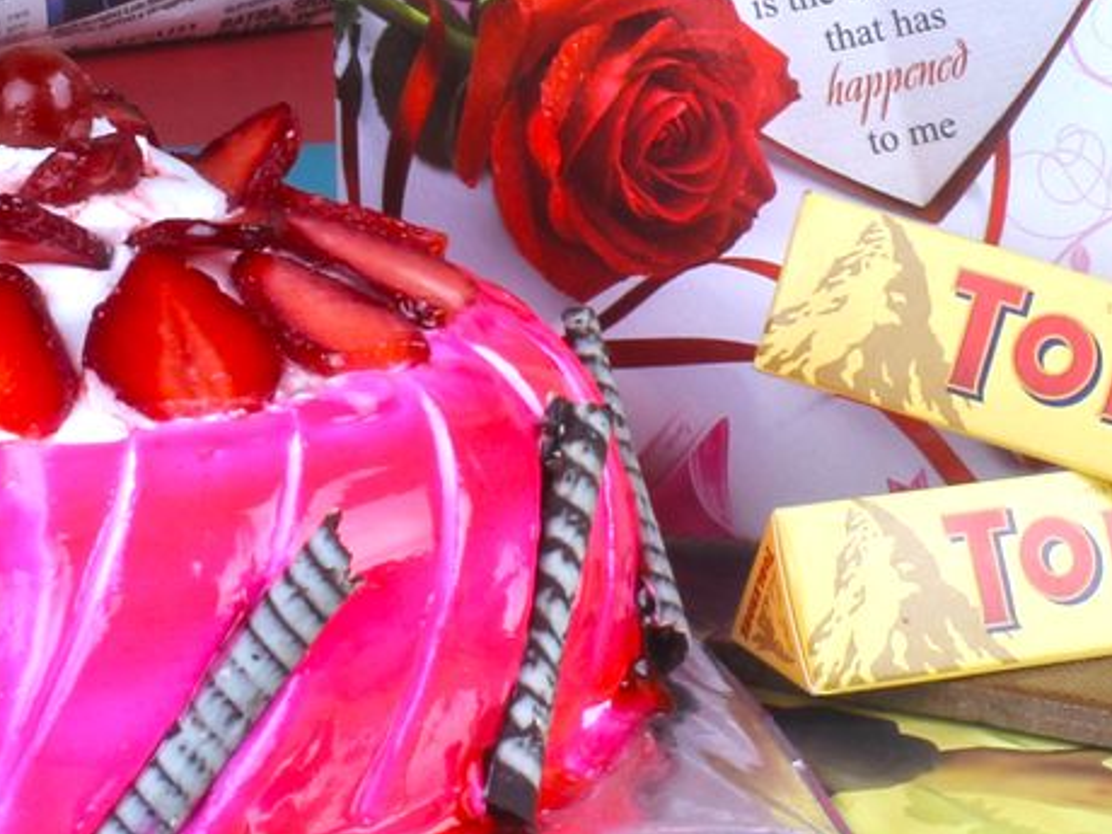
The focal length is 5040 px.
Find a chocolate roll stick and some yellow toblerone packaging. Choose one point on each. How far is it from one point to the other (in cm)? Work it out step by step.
Chocolate roll stick: pixel (549, 603), depth ≈ 67.0 cm
Yellow toblerone packaging: pixel (1076, 569), depth ≈ 71.4 cm
Gap in the image plane ≈ 7.4 cm
Depth gap = 71.4 − 67.0 = 4.4 cm
Distance = √(gap in the image plane² + depth gap²) = √(7.4² + 4.4²) = 8.6 cm
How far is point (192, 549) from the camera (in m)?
0.642
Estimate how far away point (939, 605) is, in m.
0.704
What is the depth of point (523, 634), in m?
0.670
